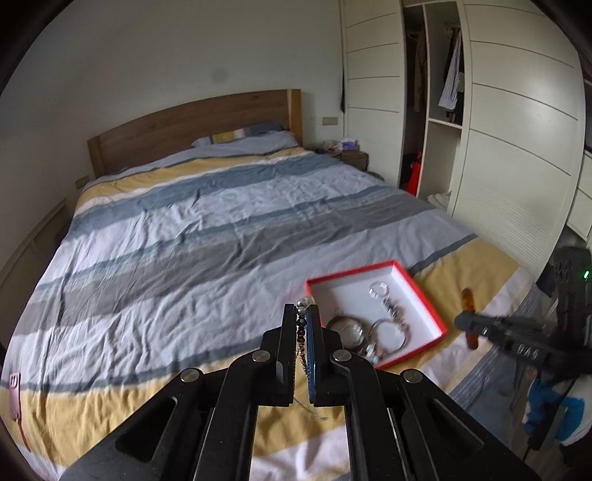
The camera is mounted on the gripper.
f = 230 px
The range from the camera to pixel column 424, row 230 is 0.616 metres.
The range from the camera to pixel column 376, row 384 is 0.063 metres.
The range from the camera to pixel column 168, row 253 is 0.575 metres.
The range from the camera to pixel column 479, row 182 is 0.998 metres.
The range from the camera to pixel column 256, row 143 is 1.496 metres.
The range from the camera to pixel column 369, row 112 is 1.650 metres.
